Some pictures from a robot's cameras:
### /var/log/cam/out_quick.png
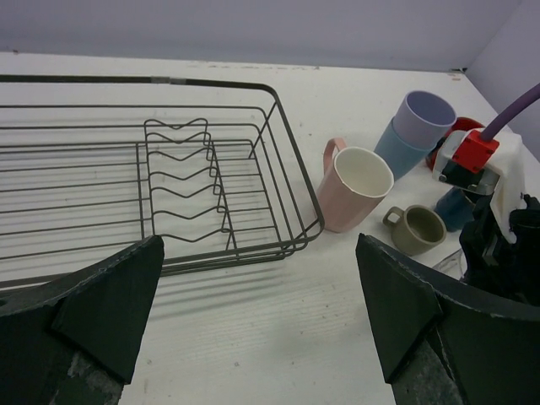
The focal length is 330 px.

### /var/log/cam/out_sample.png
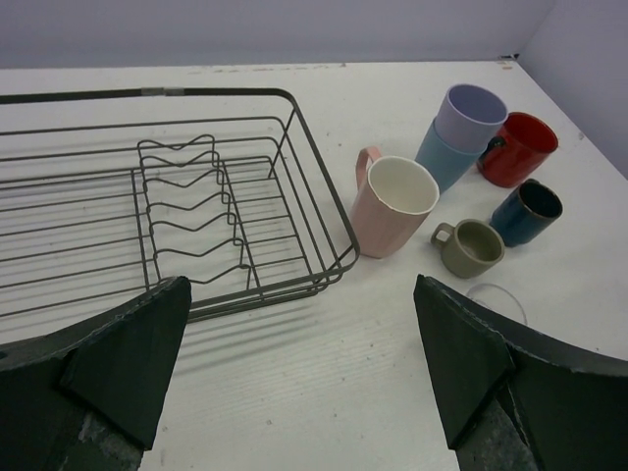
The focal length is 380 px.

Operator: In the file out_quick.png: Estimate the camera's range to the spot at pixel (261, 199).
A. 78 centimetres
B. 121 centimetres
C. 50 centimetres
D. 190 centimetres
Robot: C
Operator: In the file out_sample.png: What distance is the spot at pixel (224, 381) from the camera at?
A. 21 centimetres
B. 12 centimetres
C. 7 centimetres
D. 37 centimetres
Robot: D
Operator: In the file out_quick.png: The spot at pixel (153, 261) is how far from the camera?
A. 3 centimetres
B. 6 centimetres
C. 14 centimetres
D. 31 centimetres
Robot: C
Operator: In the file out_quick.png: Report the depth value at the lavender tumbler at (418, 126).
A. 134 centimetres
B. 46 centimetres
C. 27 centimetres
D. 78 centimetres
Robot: B
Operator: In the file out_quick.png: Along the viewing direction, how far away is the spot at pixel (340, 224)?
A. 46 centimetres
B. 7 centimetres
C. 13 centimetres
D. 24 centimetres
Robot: A
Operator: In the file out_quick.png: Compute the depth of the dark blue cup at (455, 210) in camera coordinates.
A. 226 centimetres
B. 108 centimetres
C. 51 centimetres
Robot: C
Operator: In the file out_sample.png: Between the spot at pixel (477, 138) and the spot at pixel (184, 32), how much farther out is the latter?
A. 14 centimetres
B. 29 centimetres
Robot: A
